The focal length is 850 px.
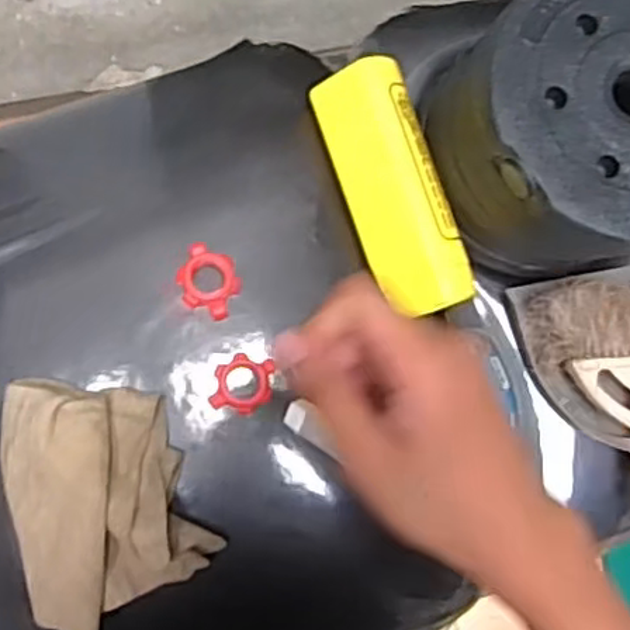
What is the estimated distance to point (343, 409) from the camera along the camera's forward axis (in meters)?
0.302

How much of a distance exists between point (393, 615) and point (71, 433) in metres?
0.310

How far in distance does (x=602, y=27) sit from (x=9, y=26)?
95.5 cm

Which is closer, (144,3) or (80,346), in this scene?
(80,346)

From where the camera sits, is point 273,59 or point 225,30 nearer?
point 273,59

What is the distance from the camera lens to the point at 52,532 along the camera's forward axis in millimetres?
537

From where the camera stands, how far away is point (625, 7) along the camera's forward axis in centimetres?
49.8

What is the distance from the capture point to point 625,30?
19.61 inches

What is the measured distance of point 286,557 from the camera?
0.616 metres

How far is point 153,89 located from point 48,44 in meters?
0.632

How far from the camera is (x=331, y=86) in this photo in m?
0.601

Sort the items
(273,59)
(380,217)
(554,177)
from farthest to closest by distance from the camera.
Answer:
(273,59) > (380,217) > (554,177)

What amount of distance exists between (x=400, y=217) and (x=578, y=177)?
13.8 centimetres

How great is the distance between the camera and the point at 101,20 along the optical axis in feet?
4.008

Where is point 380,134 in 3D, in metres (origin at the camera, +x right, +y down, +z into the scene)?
(0.045, -0.125, 0.588)

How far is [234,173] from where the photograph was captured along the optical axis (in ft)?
2.270

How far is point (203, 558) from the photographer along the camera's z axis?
56.8cm

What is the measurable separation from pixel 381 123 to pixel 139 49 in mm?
755

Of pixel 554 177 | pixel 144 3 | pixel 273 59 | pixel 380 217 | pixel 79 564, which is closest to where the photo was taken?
pixel 554 177

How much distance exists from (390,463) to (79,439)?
29.4 centimetres

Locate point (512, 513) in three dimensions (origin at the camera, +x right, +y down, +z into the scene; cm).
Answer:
(7.0, 7.1, 30.3)

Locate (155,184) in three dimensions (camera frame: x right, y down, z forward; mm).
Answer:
(-131, -107, 695)

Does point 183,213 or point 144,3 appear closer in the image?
point 183,213
